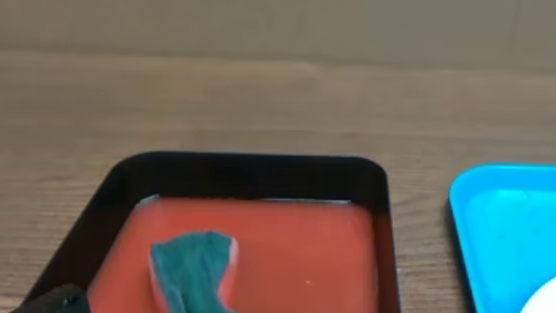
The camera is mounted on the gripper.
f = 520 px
(1) For this image, determine the depth of the spot at (27, 107). (Unit: millimeters) A rough figure will do. Digits only.
Solution: 538
(2) Quick sanity check: the spot at (64, 310) more than 40 millimeters out from the camera? (Y/N)
Solution: Y
(3) Please identify which of the spot at (131, 297) and the spot at (478, 167) is nearest the camera.
Solution: spot at (131, 297)
(4) Find the distance between the spot at (248, 92) and the camera. (Unit: millimeters) A rough figure will do. Digits only.
Solution: 550
(5) Estimate how far from the lens the spot at (521, 218) is. (Unit: millimeters) A rough figure will do. Digits only.
Solution: 354
